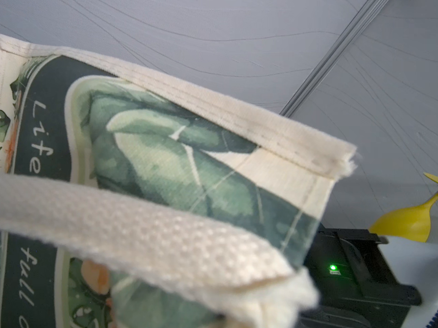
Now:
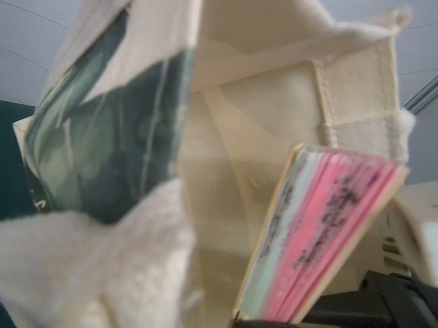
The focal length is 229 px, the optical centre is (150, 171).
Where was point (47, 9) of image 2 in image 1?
out of view
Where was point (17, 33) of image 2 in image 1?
out of view
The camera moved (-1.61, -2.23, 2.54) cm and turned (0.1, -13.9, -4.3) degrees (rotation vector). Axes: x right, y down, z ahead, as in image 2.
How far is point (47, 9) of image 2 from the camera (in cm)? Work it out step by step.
Same point in image 1: out of view, so can't triangulate
Depth ~ 45.7 cm
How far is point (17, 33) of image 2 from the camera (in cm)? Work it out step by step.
Same point in image 1: out of view, so can't triangulate
Depth ~ 48.4 cm
